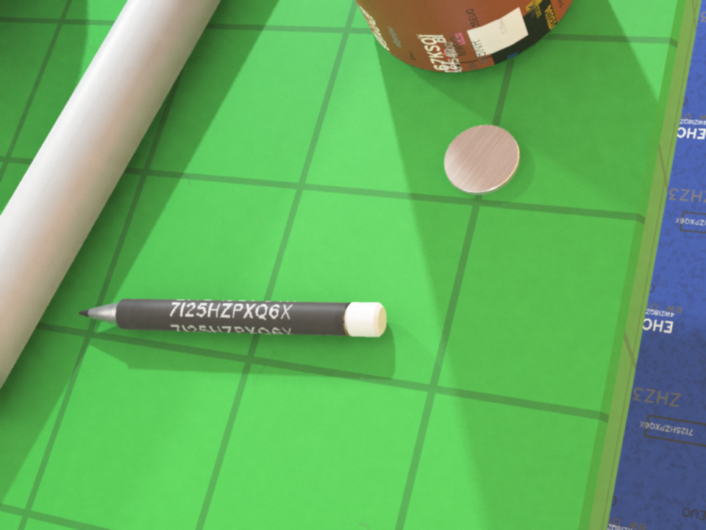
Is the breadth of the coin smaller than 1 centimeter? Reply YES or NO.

NO.

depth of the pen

31.5 centimeters.

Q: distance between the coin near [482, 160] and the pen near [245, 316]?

7.8 centimeters.

